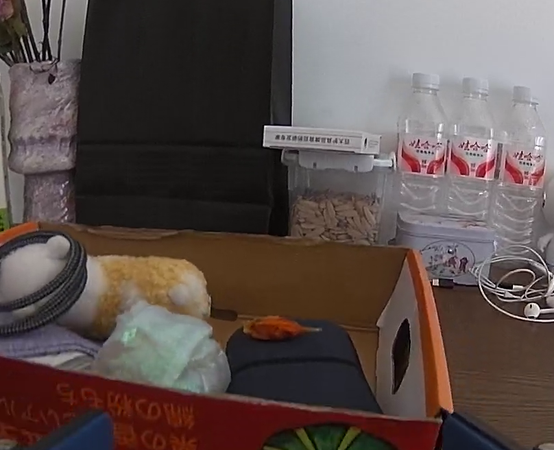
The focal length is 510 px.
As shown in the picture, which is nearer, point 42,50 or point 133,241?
point 133,241

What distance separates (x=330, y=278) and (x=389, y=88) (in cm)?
33.6

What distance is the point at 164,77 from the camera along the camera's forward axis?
1.865ft

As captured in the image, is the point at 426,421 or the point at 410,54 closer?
the point at 426,421

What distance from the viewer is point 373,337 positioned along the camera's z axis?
1.233 feet

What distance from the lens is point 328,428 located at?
0.160 m

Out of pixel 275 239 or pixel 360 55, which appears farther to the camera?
pixel 360 55

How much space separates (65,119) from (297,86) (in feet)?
0.985

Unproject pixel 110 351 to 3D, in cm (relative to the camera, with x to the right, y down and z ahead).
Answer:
(-7.2, 5.3, 20.6)

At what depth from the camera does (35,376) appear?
0.591 feet

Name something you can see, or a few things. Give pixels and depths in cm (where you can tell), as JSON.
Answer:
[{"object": "crumpled plastic bag", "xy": [169, 353], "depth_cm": 20.7}, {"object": "seed jar", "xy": [333, 203], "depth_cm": 54.5}, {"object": "dark pouch", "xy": [299, 369], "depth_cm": 23.4}, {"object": "coiled braided cable", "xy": [35, 300]}]

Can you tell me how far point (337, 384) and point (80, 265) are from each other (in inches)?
6.31

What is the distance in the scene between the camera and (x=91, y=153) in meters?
0.605

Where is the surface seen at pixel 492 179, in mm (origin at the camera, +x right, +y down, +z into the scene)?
(257, -60, 574)

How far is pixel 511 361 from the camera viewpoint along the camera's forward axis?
34.5cm

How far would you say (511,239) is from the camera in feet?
1.890

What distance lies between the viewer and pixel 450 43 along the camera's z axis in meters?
0.594

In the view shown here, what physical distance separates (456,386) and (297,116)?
17.01 inches
